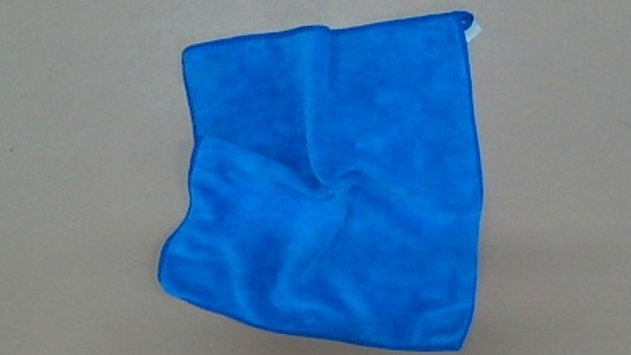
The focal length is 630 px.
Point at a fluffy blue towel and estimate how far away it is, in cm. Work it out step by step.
Position in the image: (331, 226)
Edges: (312, 336), (334, 30)
Size in pixels = √((334 - 312)² + (336 - 30)²) = 307 px
Actual size ≈ 26.5 cm
Distance = focal length × actual size / size in pixels = 630 × 26.5 / 307 = 54.4 cm
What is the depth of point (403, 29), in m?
0.526
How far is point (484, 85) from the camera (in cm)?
53.3
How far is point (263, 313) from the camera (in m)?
0.554
